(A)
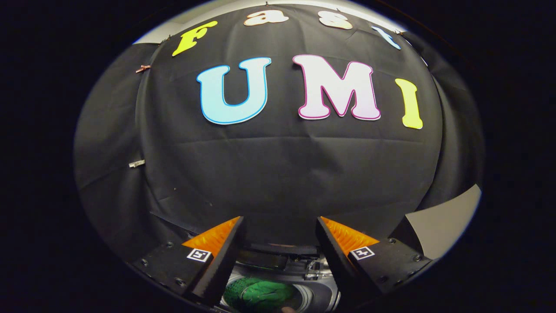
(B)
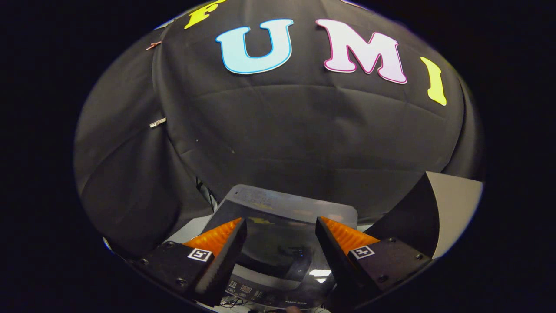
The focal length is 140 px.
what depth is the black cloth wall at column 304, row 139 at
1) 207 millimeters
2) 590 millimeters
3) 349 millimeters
2
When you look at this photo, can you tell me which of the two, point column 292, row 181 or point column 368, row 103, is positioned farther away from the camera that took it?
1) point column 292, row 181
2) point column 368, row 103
1
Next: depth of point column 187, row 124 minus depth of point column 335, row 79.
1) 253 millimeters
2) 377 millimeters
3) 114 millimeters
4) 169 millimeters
1
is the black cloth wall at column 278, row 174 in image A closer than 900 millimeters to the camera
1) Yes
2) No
1
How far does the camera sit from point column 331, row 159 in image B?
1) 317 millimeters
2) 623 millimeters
2
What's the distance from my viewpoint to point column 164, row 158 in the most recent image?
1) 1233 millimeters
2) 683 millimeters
2
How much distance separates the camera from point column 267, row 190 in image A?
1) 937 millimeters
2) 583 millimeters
2
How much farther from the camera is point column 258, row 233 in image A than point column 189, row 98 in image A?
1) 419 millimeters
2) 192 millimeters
2
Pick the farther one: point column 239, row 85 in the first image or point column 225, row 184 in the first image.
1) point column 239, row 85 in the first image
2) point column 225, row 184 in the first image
2
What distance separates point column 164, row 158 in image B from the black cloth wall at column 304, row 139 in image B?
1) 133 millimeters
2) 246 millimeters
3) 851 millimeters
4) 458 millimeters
3
